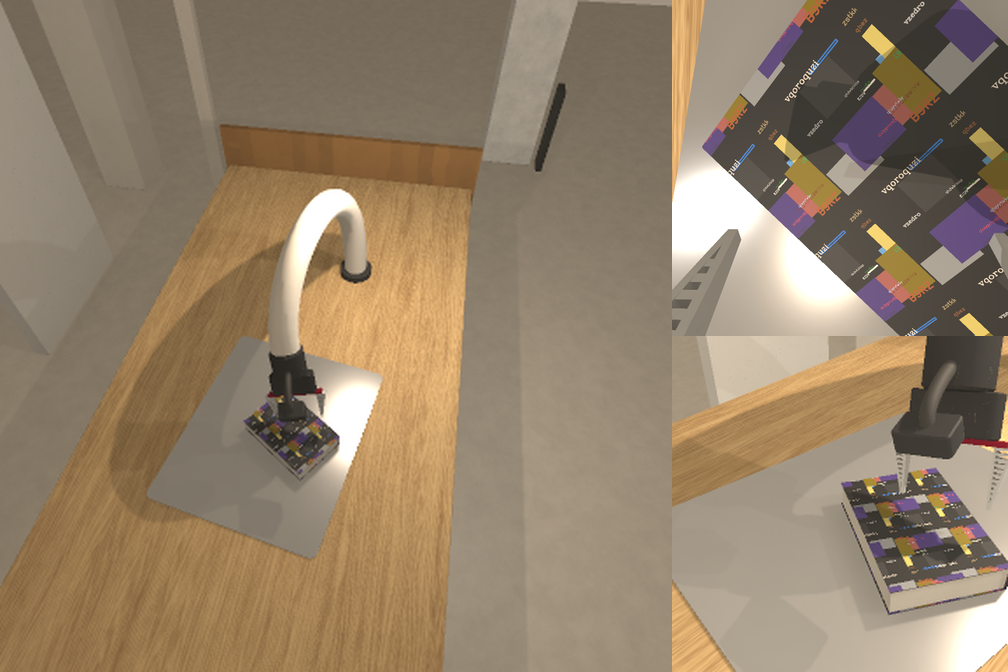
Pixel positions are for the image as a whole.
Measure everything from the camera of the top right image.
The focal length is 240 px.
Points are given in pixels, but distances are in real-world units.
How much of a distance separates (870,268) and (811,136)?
0.235 ft

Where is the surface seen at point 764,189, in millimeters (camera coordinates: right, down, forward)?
(-39, 11, 124)

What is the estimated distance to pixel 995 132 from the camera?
100mm

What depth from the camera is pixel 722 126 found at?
0.399 ft

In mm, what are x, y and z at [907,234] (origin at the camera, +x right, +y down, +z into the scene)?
(32, 31, 115)

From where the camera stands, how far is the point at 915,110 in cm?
10.4

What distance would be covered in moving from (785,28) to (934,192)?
4.70 inches

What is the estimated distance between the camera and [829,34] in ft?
0.343

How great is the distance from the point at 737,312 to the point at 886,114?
18.1cm

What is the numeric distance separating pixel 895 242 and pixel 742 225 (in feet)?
0.350

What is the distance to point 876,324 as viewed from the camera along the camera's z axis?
163 mm

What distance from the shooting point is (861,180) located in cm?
11.4

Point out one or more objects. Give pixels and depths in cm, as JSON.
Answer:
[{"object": "book", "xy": [885, 155], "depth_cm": 11.0}]

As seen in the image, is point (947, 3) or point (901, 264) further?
point (901, 264)

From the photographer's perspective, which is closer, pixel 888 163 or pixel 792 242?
pixel 888 163

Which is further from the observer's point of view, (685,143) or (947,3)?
(685,143)

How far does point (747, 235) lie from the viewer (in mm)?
168

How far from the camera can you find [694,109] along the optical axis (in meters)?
0.157
